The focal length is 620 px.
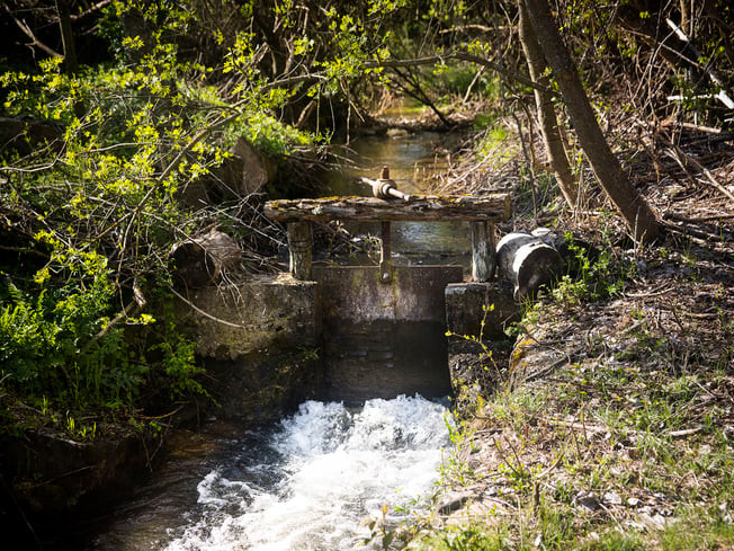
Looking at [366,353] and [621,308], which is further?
[366,353]

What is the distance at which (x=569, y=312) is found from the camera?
5.27 meters

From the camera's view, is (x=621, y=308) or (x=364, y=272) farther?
(x=364, y=272)

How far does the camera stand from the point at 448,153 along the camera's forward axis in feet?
38.1

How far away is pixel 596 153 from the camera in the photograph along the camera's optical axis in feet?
18.4

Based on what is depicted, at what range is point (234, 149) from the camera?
7778mm

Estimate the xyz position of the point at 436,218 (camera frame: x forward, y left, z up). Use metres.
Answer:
(5.78, -0.65, 0.54)

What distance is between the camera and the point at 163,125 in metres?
7.11

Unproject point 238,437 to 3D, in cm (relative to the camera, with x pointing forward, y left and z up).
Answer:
(552, 113, -143)

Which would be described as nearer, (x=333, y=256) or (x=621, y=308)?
(x=621, y=308)

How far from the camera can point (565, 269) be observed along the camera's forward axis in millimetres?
5711

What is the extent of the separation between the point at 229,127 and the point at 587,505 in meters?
5.89

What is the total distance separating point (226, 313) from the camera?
6150 mm

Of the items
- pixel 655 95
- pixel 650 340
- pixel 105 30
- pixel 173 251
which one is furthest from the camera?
pixel 105 30

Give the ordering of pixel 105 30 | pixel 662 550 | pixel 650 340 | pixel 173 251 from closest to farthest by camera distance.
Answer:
pixel 662 550 < pixel 650 340 < pixel 173 251 < pixel 105 30

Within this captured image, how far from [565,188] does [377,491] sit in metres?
4.13

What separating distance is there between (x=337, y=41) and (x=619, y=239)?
10.8ft

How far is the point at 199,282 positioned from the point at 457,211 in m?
2.55

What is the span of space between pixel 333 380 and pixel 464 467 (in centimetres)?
262

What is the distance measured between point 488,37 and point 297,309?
7837 mm

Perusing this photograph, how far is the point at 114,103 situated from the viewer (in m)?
7.91

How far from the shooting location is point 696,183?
654cm

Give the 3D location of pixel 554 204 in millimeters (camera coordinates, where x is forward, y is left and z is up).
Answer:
(7618, -2322, 879)
